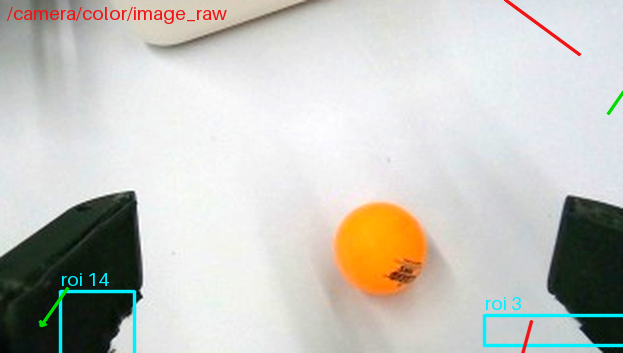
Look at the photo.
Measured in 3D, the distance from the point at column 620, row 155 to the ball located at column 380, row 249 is 149 mm.
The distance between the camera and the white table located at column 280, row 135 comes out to 251 mm.
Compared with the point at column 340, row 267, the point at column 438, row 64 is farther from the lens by 80 mm.
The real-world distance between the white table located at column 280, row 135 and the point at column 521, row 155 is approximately 135 mm.
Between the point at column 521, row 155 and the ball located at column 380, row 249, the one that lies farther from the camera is the point at column 521, row 155.
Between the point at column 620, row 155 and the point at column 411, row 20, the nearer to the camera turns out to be the point at column 620, row 155.
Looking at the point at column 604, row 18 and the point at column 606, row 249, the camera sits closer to the point at column 606, row 249.
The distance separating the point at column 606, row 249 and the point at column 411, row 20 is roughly 251 mm.
